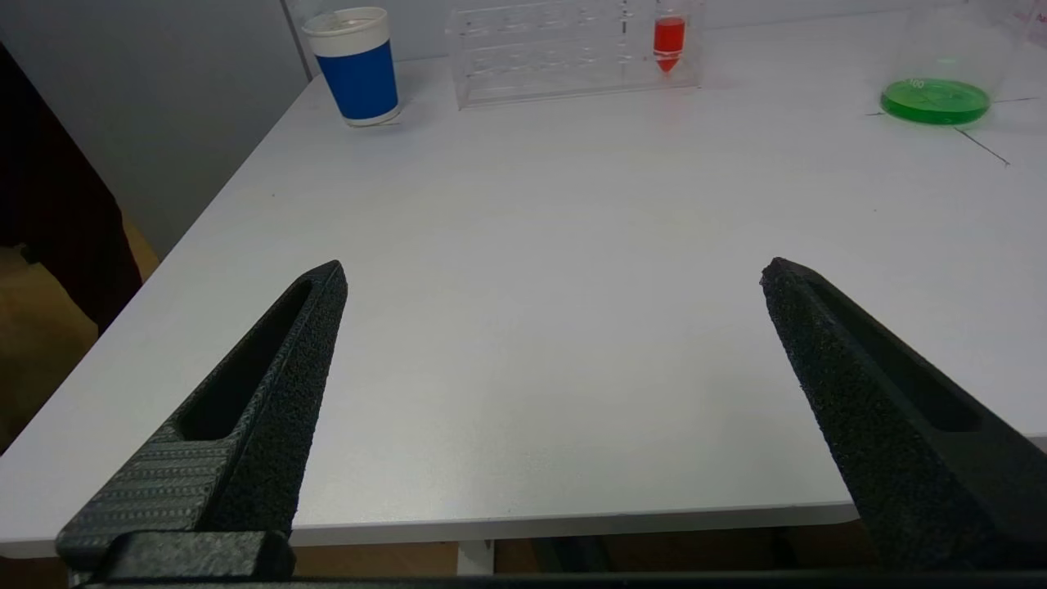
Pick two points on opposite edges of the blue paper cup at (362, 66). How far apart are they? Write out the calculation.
Physical span ~ 6.3 cm
Endpoints: (323, 72), (392, 62)
Span in pixels = sqrt((392 - 323)**2 + (72 - 62)**2) = 70 px
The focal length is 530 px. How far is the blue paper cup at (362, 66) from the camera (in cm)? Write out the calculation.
Depth = focal length * physical span / span in pixels = 530 * 6.3 / 70 = 47.7 cm
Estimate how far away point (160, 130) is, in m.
0.826
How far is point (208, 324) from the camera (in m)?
0.324
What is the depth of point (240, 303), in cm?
33.5
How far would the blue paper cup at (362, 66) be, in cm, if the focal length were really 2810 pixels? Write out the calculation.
Depth = focal length * physical span / span in pixels = 2810 * 6.3 / 70 = 252.9 cm
